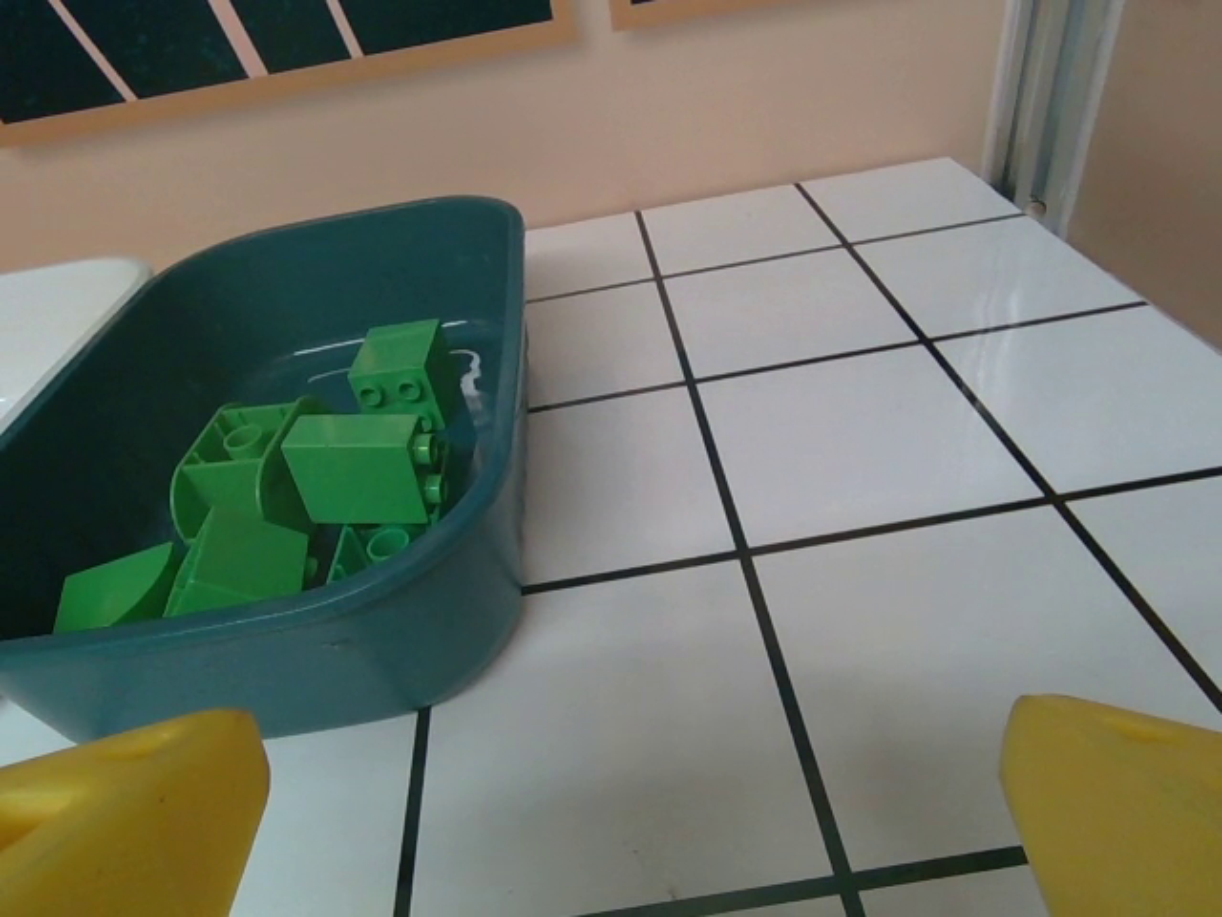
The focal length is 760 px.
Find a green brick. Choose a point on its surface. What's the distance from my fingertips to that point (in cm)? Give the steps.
Where the fingertips would meet: pixel (627, 745), depth ≈ 9.3 cm
Green brick: pixel (367, 469), depth ≈ 22.3 cm
Ahead = object depth - fingertip depth = 22.3 - 9.3 = 13.0 cm
Right of the fingertips ≈ -7.4 cm
Down from the fingertips ≈ -3.4 cm
Distance = √(ahead² + right² + down²) = √(13.0² + (-7.4)² + (-3.4)²) = 15.3 cm
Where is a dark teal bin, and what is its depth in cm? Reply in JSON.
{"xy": [260, 319], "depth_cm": 35.6}
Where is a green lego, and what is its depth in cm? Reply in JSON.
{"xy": [125, 591], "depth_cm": 21.7}
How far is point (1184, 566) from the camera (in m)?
0.211
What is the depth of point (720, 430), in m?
0.289
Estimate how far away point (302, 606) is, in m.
0.159
